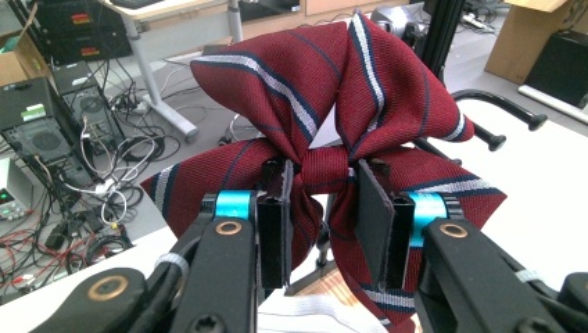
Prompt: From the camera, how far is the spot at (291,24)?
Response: 2680 mm.

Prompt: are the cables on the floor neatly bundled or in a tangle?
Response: in a tangle

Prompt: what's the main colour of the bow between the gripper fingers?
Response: dark red

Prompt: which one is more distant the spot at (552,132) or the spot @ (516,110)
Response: The spot at (552,132).

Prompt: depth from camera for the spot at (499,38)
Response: 1935 mm.

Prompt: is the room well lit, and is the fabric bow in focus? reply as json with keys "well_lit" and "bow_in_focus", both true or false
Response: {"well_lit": true, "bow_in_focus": true}

